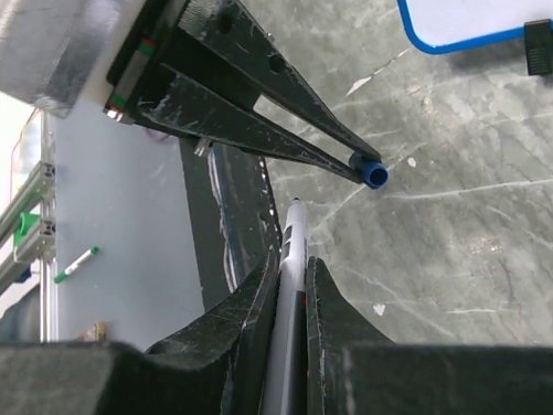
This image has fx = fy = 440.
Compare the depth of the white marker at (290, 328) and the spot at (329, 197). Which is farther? the spot at (329, 197)
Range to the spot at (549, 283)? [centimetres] about 22.8 cm
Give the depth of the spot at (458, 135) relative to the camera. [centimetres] about 28.2 cm
